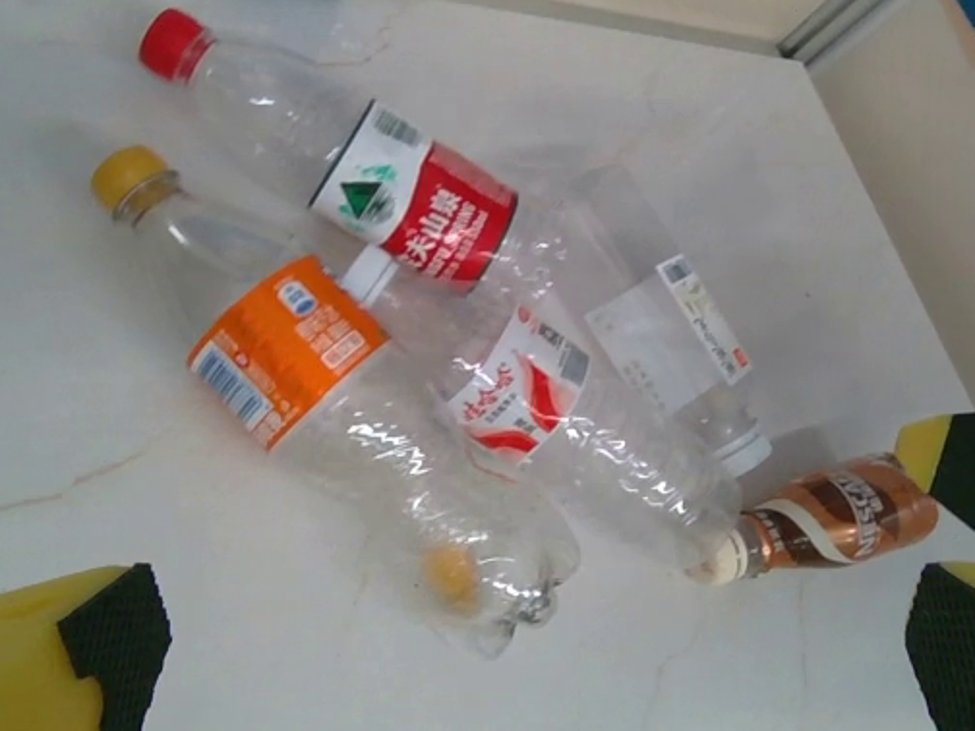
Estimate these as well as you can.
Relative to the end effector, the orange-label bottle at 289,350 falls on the left.
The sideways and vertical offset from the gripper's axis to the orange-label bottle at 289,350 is 0.090 m left and 0.064 m down.
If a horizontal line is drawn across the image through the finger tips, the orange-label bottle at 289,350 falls above it.
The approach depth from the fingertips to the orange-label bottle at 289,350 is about 0.185 m.
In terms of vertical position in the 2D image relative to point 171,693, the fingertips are further up.
